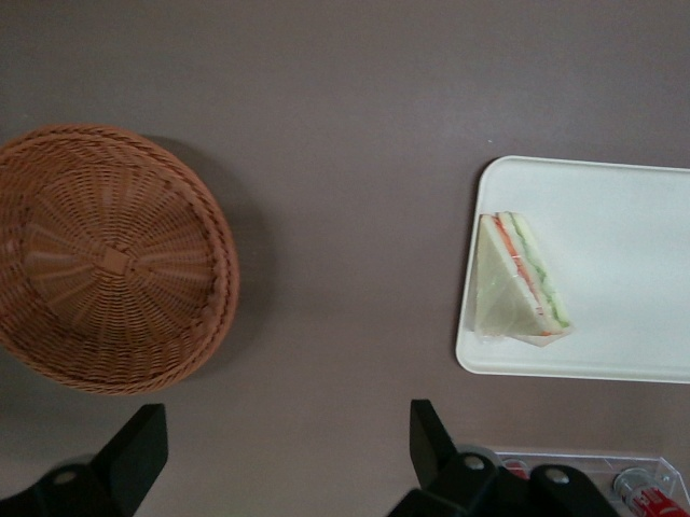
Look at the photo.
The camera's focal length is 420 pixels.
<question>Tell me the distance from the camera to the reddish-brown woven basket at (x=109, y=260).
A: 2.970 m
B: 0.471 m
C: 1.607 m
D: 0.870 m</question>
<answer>B: 0.471 m</answer>
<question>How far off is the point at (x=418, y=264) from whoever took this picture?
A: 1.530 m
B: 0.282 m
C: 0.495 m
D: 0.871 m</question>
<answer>C: 0.495 m</answer>
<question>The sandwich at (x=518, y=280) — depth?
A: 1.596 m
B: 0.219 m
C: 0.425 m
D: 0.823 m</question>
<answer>C: 0.425 m</answer>
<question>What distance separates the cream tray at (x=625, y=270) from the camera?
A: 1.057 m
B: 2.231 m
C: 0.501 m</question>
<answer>C: 0.501 m</answer>
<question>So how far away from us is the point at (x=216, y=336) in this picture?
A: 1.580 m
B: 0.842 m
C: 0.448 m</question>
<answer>C: 0.448 m</answer>
